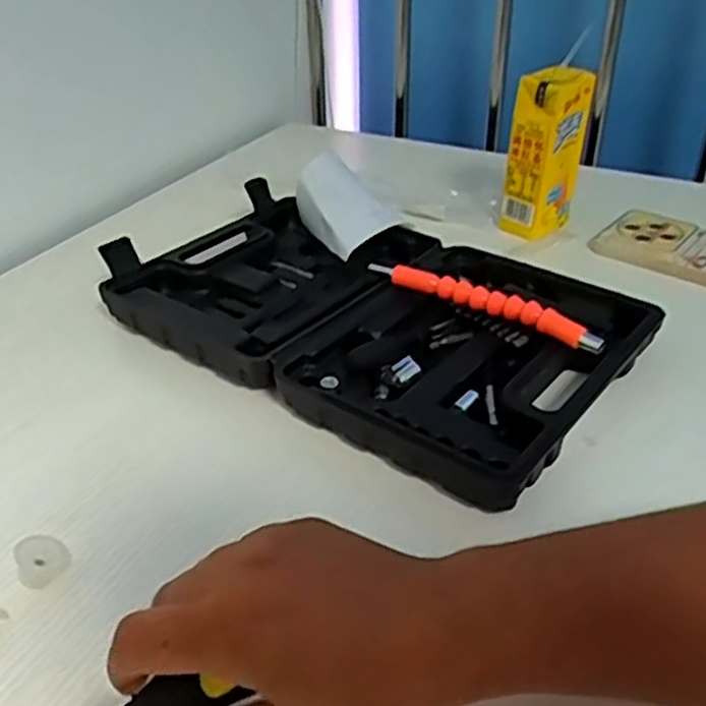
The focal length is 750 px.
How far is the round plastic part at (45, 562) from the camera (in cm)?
36.1
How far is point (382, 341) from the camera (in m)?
0.503
